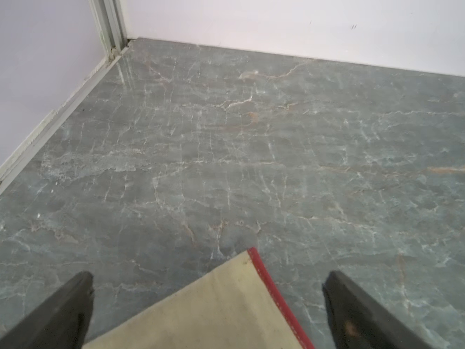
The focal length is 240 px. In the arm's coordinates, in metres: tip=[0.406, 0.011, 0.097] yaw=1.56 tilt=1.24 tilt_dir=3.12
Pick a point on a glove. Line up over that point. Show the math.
Glove: pixel (193, 315)
Going straight down, the gripper lands at: (203, 325)
Error right in the image ~ -0.007 m
Error up in the image ~ 0.005 m
Image right, in the arm's axes = (cos(yaw), sin(yaw)) = (cos(1.56), sin(1.56)) = (0.011, 1.000)
Image up, in the arm's axes = (-sin(yaw), cos(yaw)) = (-1.000, 0.011)
Move = error right * image right + error up * image up = -0.007 * (0.011, 1.000) + 0.005 * (-1.000, 0.011) = (-0.005, -0.007) m
Target = tip + move = (0.406, 0.011) + (-0.005, -0.007) = (0.401, 0.004) m
Distance to move = sqrt((-0.005)**2 + (-0.007)**2) = 0.009 m
Lined up to begin with (within 0.02 m)? 0.009 < 0.02, so yes
